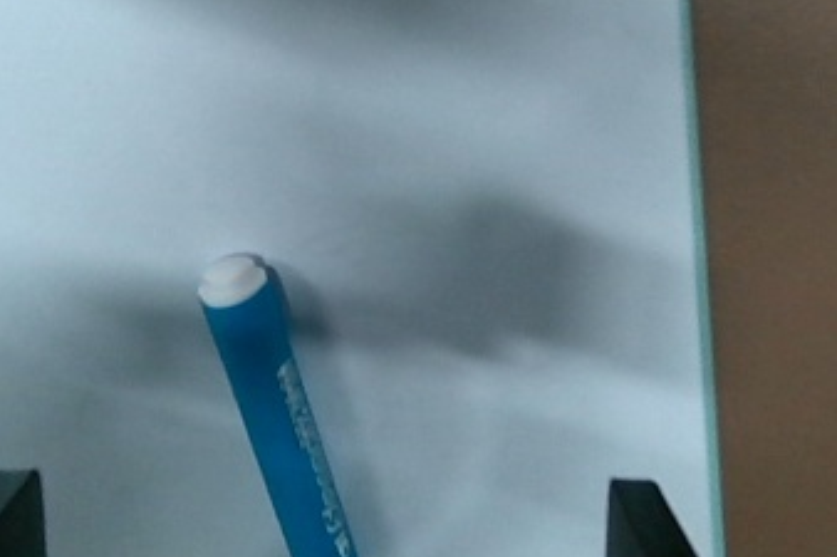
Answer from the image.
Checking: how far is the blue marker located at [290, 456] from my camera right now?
21.5 centimetres
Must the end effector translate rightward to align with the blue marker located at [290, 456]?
no
